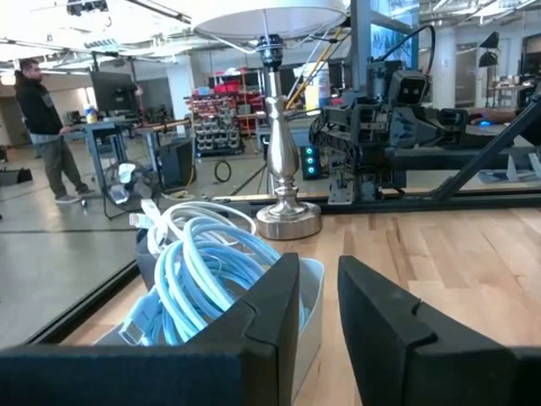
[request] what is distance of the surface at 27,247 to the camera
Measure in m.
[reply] 2.63 m
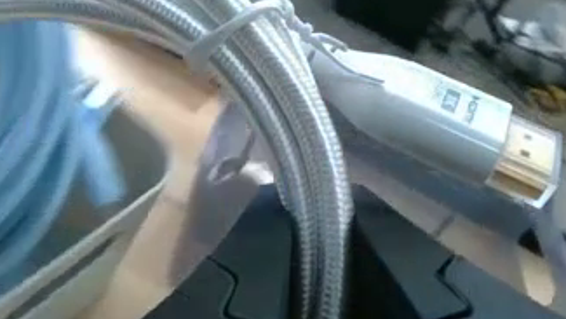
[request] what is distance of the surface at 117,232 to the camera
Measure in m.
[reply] 0.22 m
